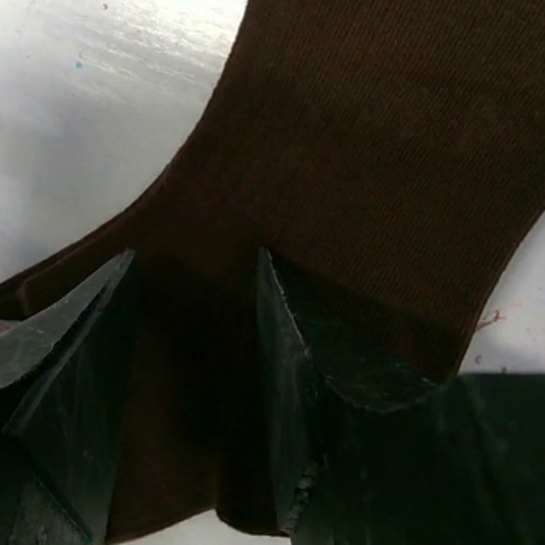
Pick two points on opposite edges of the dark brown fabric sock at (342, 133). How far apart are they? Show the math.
True size ≈ 7.7 cm
Opposite edges: (233, 52), (509, 256)
Size in the image = √((509 - 233)² + (256 - 52)²) = 343 px
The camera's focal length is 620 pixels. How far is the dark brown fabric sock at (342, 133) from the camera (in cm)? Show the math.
Depth = focal length · true size / size in the image = 620 · 7.7 / 343 = 13.9 cm
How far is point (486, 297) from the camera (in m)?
0.133
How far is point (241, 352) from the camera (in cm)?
15.7
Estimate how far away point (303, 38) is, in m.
0.142
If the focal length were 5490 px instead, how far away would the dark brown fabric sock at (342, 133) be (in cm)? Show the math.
Depth = focal length · true size / size in the image = 5490 · 7.7 / 343 = 123.2 cm
